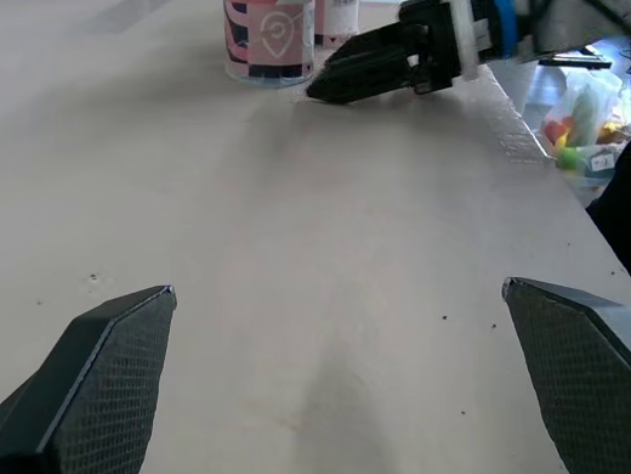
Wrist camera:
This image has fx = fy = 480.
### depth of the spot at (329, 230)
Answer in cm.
23.0 centimeters

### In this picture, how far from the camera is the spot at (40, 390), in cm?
6.1 centimeters

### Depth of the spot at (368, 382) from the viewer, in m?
0.158 meters

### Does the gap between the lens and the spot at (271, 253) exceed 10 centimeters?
yes

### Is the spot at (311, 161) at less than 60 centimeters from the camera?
yes

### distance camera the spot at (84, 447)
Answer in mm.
61 millimeters

